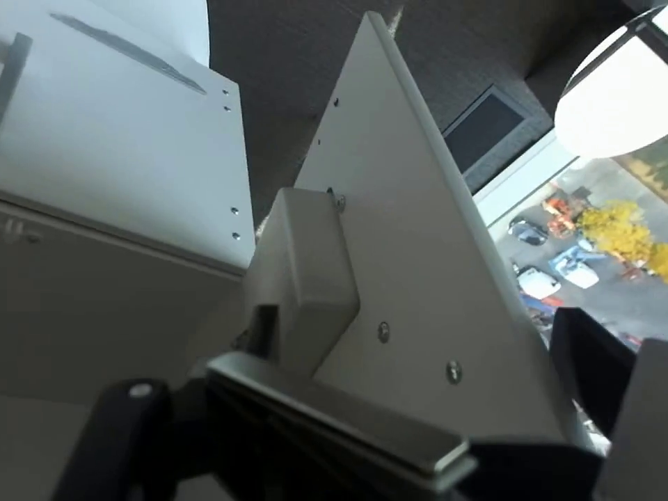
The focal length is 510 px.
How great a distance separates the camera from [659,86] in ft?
5.213

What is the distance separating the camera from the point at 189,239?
0.410m

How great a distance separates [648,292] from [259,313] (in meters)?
2.526

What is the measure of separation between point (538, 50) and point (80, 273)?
5.064 feet

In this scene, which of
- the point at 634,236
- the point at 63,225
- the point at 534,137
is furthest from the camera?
the point at 634,236

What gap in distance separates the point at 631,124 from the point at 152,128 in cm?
157.4

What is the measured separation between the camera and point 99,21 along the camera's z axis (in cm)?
50.3

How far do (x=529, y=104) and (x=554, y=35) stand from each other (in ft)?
0.762

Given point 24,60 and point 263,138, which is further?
point 263,138

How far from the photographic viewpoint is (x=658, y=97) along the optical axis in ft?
5.196

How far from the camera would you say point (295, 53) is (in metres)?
1.419

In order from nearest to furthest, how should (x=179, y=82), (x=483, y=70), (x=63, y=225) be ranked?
(x=63, y=225) < (x=179, y=82) < (x=483, y=70)

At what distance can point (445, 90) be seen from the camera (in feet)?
5.251

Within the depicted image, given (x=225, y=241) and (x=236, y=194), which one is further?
(x=236, y=194)

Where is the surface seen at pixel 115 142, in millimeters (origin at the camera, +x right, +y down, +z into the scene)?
(-180, -89, 418)

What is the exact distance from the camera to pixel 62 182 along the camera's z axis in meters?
0.360

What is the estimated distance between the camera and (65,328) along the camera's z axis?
1.414ft

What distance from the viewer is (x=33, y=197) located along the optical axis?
0.338 metres

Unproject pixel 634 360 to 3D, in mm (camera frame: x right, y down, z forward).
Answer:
(73, 27, 126)

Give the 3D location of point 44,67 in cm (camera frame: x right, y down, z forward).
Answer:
(-23.7, -15.0, 41.3)

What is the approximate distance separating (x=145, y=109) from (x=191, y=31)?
199 mm

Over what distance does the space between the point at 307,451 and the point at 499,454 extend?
0.036 metres
